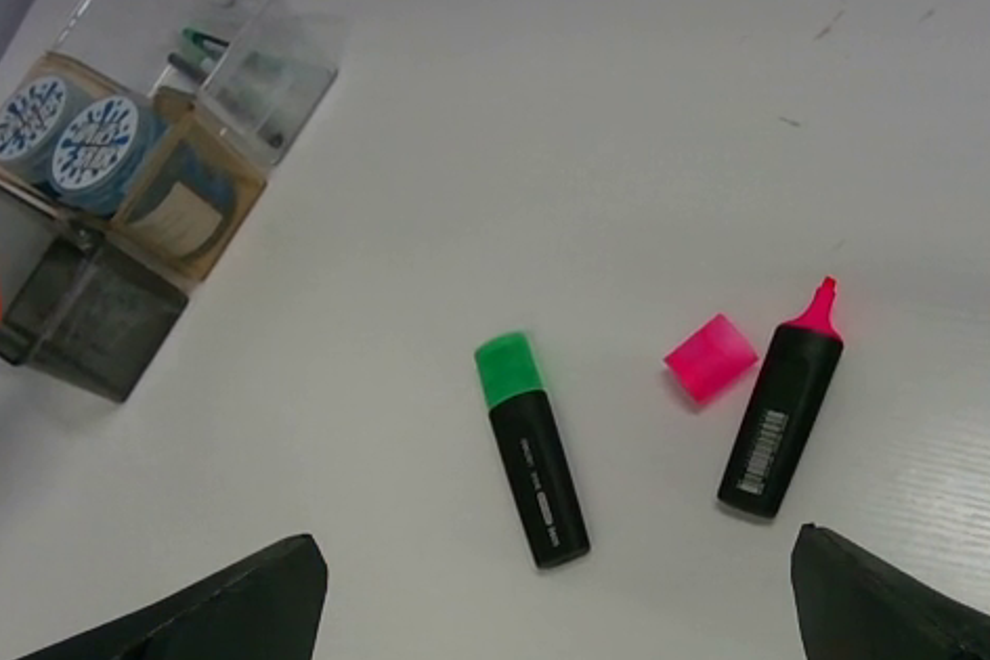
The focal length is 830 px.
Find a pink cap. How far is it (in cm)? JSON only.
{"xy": [714, 355], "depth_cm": 33.1}
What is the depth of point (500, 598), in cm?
34.1
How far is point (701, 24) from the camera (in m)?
0.406
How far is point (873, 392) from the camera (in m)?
0.316
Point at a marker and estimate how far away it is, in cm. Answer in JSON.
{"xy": [802, 359], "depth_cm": 31.4}
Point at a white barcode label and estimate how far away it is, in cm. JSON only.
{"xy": [775, 422], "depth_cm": 31.2}
